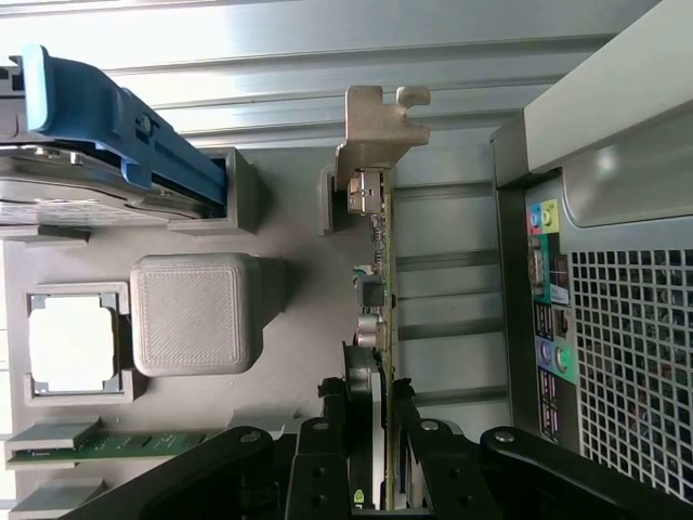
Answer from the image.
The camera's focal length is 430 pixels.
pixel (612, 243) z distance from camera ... 161 millimeters
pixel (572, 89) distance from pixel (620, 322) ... 88 millimeters
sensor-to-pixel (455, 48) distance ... 245 millimeters
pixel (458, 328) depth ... 247 millimeters
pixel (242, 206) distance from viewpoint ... 208 millimeters
